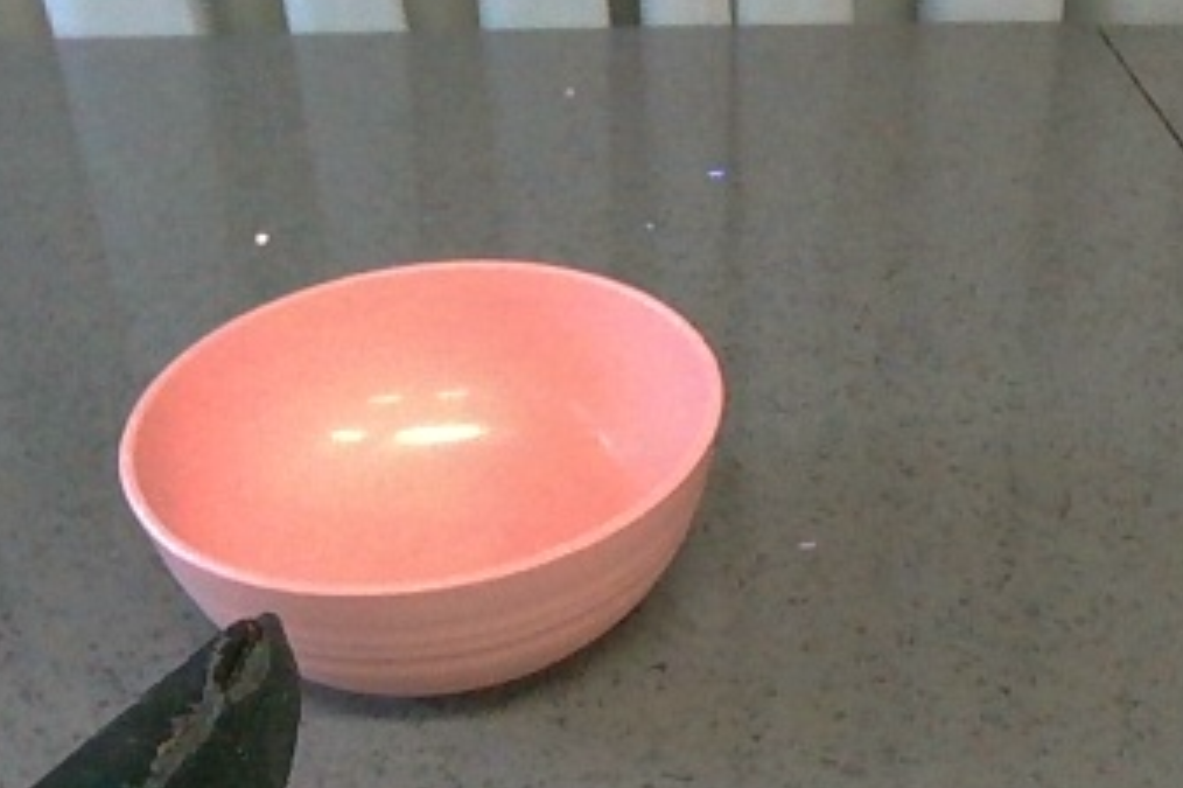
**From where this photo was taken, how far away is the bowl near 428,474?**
About 38.0 centimetres

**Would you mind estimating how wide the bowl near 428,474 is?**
About 12.4 centimetres

